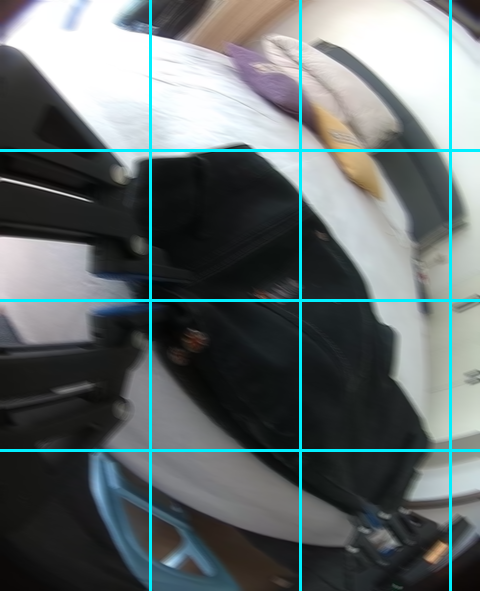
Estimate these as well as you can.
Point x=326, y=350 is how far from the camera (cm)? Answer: 15 cm
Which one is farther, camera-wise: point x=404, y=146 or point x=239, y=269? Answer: Point x=404, y=146
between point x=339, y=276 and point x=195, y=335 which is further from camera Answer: Point x=339, y=276
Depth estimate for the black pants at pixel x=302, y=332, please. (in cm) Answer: 15 cm
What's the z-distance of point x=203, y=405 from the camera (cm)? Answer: 13 cm
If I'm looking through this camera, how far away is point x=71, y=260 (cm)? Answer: 12 cm
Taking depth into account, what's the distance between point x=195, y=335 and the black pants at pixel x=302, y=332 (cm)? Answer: 7 cm
